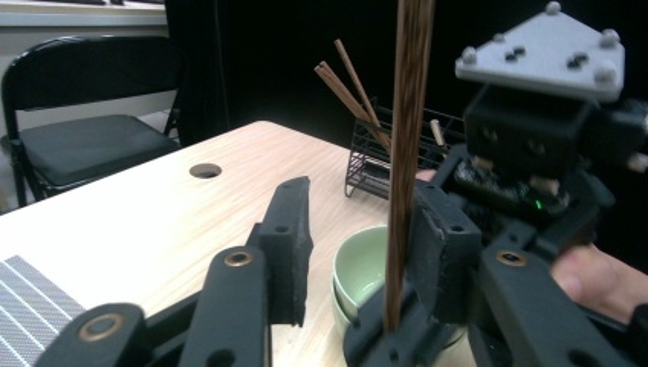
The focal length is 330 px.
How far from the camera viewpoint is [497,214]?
0.150 meters

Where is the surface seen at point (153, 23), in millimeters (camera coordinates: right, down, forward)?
(-784, -731, 1507)

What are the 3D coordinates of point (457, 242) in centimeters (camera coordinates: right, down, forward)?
(2.9, 1.3, 7.3)

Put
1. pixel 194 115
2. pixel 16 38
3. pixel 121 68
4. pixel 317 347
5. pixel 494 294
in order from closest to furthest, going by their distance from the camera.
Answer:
pixel 494 294 → pixel 317 347 → pixel 121 68 → pixel 16 38 → pixel 194 115

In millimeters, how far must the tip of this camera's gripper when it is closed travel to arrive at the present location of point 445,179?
69

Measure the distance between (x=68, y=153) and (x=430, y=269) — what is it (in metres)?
1.148

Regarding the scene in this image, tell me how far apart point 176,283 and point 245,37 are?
1314 mm

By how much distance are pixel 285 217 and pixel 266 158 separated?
52.9 cm

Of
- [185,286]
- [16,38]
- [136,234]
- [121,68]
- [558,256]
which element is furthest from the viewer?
[16,38]

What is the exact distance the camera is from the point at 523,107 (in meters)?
0.126

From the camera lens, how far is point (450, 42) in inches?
38.10

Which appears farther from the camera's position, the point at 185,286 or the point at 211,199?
the point at 211,199

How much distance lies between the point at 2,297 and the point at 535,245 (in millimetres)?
419

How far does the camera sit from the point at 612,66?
104mm

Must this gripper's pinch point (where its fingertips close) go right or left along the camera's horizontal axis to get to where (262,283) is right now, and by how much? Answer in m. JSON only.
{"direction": "left", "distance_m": 0.021}

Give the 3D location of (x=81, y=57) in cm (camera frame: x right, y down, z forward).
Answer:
(-55.2, -28.6, 74.6)

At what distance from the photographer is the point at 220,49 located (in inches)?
58.09

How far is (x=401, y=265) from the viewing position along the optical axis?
8.9 cm

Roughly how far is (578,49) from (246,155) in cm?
53.2

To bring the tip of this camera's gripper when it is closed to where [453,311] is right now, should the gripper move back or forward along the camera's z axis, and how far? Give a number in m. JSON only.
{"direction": "back", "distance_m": 0.037}

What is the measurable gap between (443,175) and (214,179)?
0.421m

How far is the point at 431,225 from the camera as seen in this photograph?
78 mm

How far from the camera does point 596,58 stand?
4.51 inches

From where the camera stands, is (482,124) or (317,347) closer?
(482,124)

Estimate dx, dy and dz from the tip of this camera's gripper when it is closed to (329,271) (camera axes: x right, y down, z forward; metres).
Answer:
(-0.004, 0.095, 0.270)

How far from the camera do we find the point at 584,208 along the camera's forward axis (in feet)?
0.431
